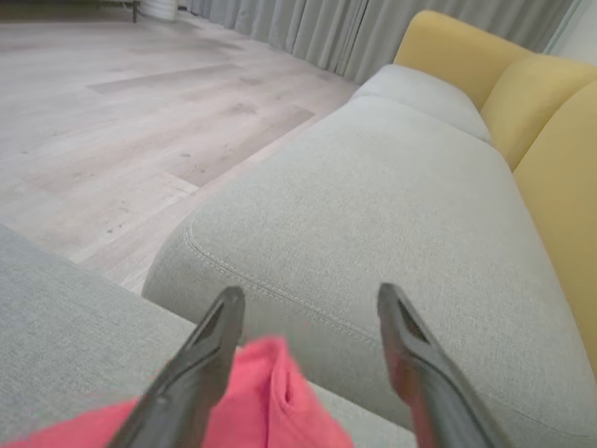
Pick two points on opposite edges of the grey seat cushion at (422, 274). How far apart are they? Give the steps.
Physical size ≈ 49.9 cm
Endpoints: (238, 181), (585, 356)
Apparent size = sqrt((585 - 238)^2 + (356 - 181)^2) = 389 px
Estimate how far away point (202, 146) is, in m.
1.302
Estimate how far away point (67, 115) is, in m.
1.172
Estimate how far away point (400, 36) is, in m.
2.839
